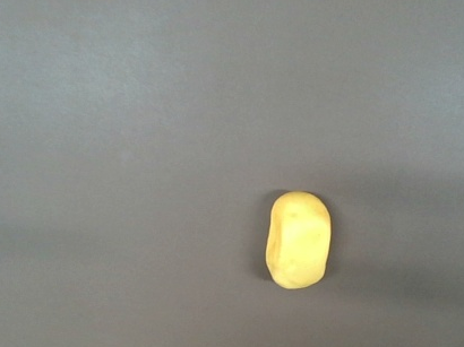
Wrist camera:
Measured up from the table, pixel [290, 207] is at 0.04 m.
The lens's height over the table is 0.43 m.
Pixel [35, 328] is 0.00 m above the table.
